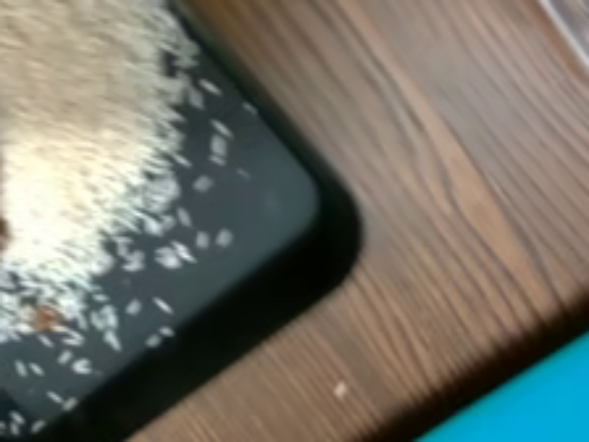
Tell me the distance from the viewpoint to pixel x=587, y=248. Roughly 33.1cm.
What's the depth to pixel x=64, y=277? About 31.4cm.
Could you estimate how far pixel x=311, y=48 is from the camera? About 30.0cm.
